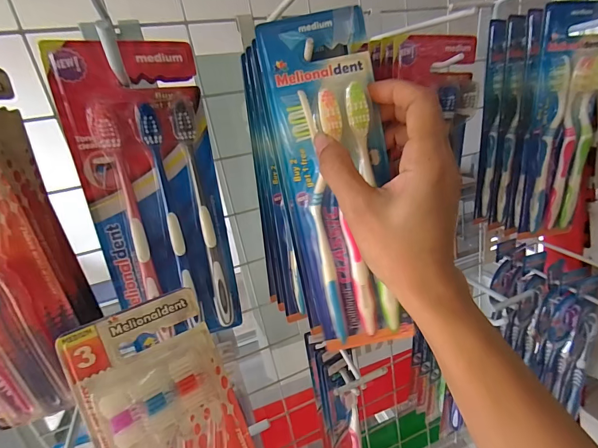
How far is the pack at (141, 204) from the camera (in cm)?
25.2
